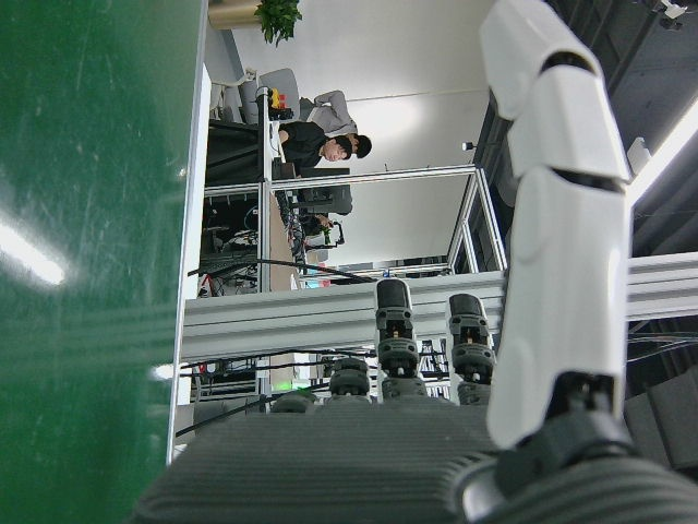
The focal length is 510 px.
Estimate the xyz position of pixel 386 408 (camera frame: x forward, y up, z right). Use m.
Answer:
(0.143, -0.040, 0.010)

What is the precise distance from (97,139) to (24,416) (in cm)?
14.9

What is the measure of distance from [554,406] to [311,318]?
423 mm

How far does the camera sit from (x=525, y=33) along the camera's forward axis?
0.131 meters

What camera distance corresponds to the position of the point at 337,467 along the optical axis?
0.114m

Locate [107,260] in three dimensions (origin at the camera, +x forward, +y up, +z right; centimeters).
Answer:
(26.9, 0.3, -12.9)

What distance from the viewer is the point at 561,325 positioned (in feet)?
0.341

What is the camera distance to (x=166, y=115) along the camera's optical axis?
392 mm

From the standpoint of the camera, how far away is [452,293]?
52.4cm

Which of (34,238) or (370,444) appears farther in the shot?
(34,238)

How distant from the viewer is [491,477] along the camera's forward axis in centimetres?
11.2

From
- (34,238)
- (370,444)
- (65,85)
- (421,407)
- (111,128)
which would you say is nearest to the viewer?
(370,444)

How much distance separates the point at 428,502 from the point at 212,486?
0.046 meters

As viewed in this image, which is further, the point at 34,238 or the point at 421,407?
the point at 34,238

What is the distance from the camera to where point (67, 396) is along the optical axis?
0.218 m

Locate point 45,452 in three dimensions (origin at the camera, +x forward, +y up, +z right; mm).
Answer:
(200, -74, -121)

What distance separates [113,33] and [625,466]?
1.104ft

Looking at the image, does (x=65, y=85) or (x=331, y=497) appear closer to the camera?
(x=331, y=497)

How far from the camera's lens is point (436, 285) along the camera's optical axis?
20.73 inches

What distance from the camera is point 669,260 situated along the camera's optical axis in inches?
20.83

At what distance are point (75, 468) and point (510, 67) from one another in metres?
0.233

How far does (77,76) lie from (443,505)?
0.262 metres

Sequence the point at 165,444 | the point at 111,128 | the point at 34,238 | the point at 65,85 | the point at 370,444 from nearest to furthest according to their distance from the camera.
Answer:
the point at 370,444, the point at 34,238, the point at 65,85, the point at 111,128, the point at 165,444
